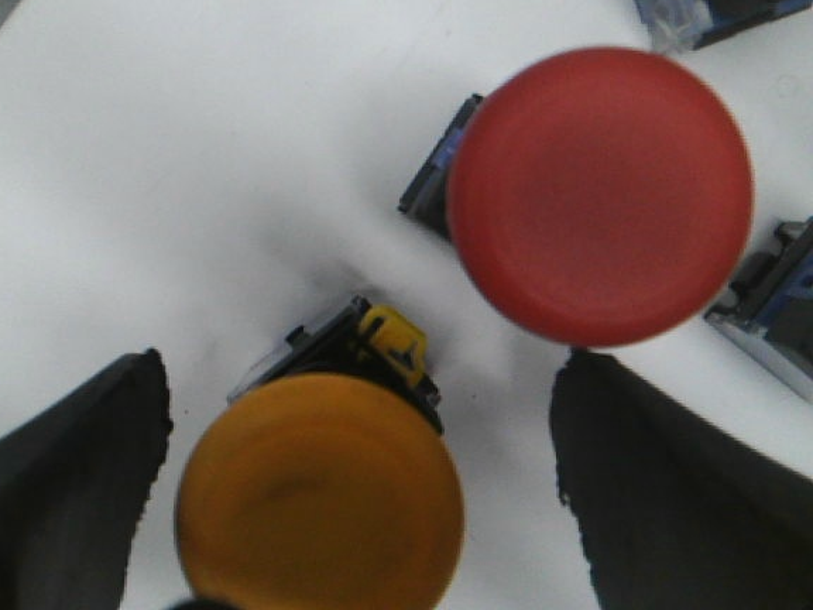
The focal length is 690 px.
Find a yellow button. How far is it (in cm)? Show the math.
Position in the image: (322, 493)
Edges: (179, 491), (460, 491)
Apparent size = 460 − 179 = 281 px
True size ≈ 3.7 cm
Depth = focal length × true size ÷ apparent size = 690 × 3.7 ÷ 281 = 9.1 cm
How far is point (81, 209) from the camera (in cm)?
16.2
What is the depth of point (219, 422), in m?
0.094
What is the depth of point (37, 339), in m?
0.163
